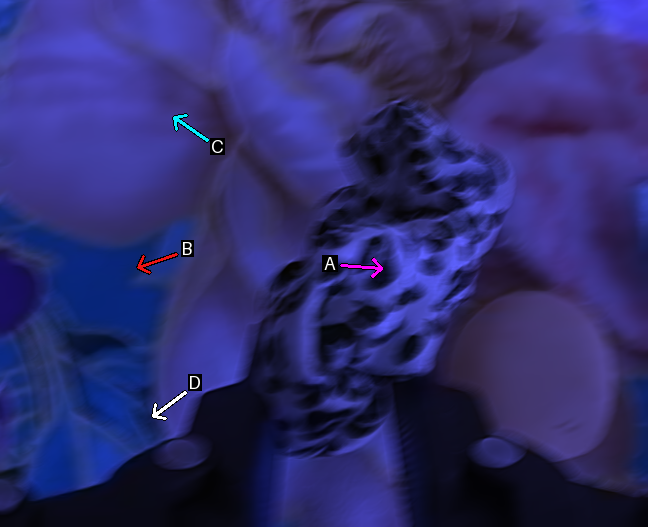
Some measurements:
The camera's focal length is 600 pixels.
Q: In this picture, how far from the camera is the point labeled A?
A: The z-distance from the camera to the point labeled A is 3.7 inches.
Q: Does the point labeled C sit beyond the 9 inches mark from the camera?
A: no
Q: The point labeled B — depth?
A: In this image, the depth of the point labeled B is roughly 6.5 inches.
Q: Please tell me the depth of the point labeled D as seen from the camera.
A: The distance between the camera and the point labeled D comes out to 5.8 inches.
